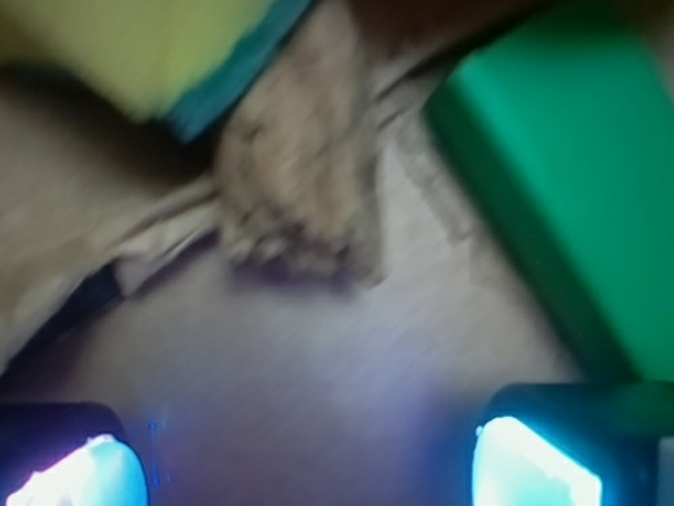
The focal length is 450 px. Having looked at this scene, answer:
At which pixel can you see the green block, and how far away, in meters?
(575,187), 0.064 meters

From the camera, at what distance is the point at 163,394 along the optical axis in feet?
0.227

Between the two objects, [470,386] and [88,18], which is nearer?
[88,18]

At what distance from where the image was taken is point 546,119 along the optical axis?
0.212ft

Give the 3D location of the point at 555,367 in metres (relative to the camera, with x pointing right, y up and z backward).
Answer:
(0.037, -0.019, -0.078)

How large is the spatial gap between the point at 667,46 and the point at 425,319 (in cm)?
6.9

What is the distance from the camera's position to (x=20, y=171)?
6.4 cm

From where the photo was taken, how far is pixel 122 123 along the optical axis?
0.217ft

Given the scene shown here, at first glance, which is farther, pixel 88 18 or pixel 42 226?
pixel 42 226

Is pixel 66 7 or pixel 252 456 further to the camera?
pixel 252 456

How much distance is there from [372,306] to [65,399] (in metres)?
0.053

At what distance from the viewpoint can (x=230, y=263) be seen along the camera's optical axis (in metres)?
0.071

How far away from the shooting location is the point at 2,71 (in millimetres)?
65

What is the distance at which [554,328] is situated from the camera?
78 mm

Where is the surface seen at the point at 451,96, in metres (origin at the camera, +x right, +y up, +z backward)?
(0.017, 0.023, -0.067)

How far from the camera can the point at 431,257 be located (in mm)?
77

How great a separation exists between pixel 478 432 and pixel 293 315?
0.118 ft
